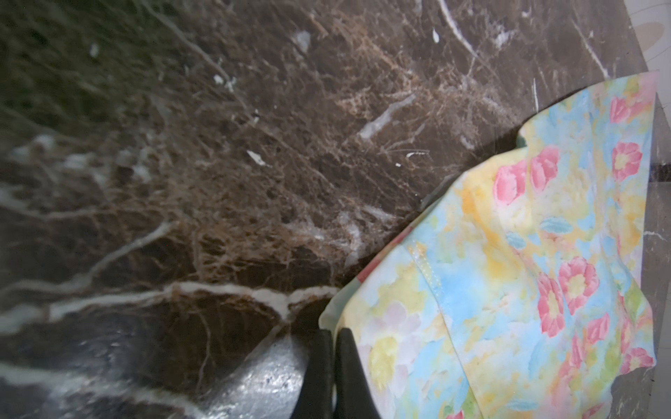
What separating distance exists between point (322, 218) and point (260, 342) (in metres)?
0.054

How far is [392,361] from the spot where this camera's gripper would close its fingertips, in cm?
4.6

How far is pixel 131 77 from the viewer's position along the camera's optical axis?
0.240ft

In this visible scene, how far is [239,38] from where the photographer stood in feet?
0.284

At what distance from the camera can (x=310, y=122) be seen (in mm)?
101

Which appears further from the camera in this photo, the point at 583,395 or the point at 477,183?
the point at 583,395

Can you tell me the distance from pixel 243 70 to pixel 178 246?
6.4 cm

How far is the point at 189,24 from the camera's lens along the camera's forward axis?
0.260ft

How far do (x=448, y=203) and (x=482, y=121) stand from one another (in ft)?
0.211

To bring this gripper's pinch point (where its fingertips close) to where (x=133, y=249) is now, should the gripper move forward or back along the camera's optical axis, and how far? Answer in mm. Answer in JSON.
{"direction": "back", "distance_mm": 18}

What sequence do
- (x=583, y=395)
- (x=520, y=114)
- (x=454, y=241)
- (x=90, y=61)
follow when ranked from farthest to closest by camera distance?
(x=583, y=395), (x=520, y=114), (x=454, y=241), (x=90, y=61)

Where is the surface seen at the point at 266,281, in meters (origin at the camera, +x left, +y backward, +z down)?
(0.027, -0.096, 0.028)

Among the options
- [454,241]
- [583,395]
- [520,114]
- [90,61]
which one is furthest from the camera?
[583,395]

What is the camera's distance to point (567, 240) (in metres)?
0.201

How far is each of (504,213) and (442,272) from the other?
2.87 inches

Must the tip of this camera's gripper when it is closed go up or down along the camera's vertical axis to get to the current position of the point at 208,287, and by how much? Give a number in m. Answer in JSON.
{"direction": "up", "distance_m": 0.024}

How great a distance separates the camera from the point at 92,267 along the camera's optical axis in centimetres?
7.1

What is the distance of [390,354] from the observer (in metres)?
0.119

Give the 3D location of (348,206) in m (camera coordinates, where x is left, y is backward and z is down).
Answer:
(-0.008, -0.113, -0.001)

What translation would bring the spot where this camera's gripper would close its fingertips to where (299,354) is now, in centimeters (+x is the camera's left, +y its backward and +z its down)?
(1.4, -1.1, 1.0)

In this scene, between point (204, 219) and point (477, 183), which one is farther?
point (477, 183)

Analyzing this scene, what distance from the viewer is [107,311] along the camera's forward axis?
7.4 centimetres

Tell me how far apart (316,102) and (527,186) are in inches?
6.67

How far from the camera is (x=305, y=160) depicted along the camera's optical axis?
101 mm

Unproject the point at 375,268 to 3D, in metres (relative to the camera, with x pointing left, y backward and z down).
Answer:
(-0.021, -0.115, 0.027)

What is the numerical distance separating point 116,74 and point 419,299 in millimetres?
149
